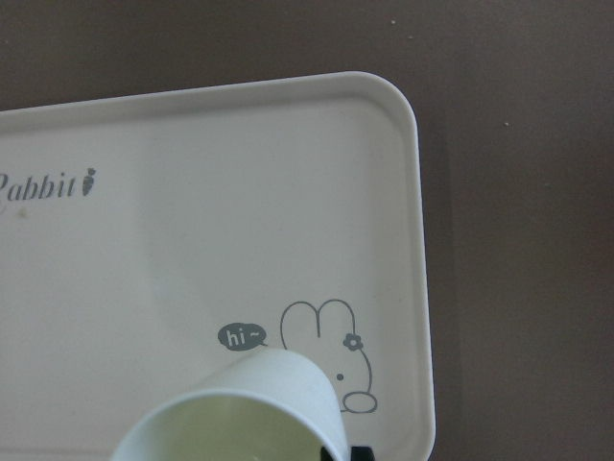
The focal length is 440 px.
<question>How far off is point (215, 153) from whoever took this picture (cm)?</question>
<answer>~25.9 centimetres</answer>
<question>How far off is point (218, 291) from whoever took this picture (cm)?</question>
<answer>~25.8 centimetres</answer>
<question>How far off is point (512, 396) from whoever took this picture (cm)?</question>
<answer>~23.4 centimetres</answer>
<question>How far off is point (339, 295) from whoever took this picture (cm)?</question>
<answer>~24.7 centimetres</answer>
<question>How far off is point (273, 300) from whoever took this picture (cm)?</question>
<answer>~25.3 centimetres</answer>
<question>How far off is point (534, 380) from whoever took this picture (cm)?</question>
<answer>~23.3 centimetres</answer>
